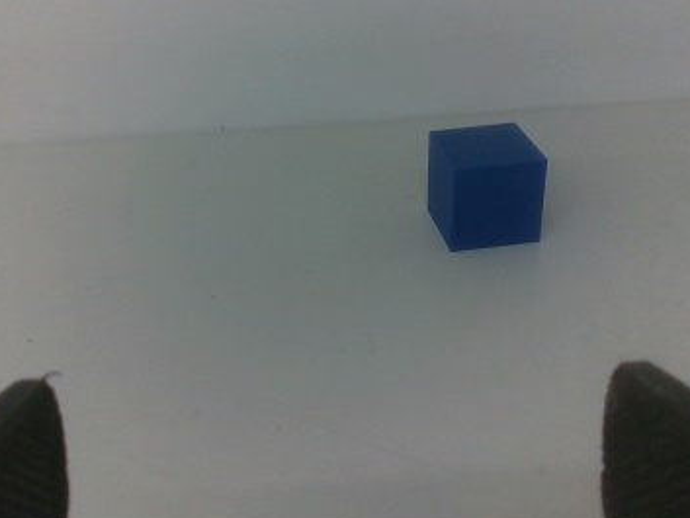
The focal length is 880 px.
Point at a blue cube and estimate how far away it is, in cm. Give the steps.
Location: (485, 161)
Opposite edges: (481, 128), (493, 244)
Size in pixels = sqrt((493 - 481)^2 + (244 - 128)^2) = 117 px
Real size ≈ 6.4 cm
Distance from the camera = focal length * real size / size in pixels = 880 * 6.4 / 117 = 48.1 cm
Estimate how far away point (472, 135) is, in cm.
48.6
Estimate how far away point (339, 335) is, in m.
0.415
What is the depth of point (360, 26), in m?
0.597
